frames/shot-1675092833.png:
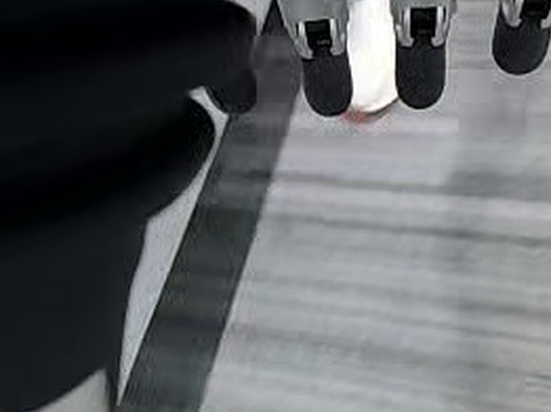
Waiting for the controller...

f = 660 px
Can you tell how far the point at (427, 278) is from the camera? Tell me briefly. I'd estimate 580 mm.
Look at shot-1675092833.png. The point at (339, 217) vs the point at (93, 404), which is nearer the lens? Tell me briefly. Should be the point at (93, 404).
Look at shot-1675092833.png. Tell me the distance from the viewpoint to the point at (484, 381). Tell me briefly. 540 mm.
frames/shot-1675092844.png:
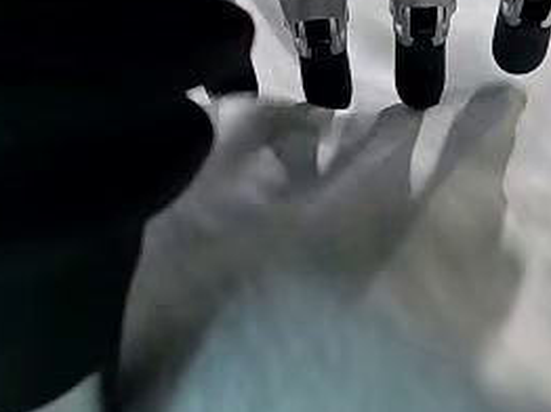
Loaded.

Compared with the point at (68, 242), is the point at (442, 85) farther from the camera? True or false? true
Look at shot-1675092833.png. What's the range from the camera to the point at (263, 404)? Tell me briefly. Somewhere near 598 mm.
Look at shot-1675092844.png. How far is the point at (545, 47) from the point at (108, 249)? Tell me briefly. Somewhere around 127 mm.
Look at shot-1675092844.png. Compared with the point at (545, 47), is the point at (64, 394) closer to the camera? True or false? true
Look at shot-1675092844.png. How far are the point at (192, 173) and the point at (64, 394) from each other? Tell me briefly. Estimated: 26 mm.
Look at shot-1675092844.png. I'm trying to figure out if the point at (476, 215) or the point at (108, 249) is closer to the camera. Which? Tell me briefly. It looks like the point at (108, 249) is nearer.
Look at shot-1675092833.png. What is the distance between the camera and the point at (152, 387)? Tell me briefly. Roughly 636 mm from the viewpoint.
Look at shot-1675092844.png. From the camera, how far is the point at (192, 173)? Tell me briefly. It's about 71 mm away.
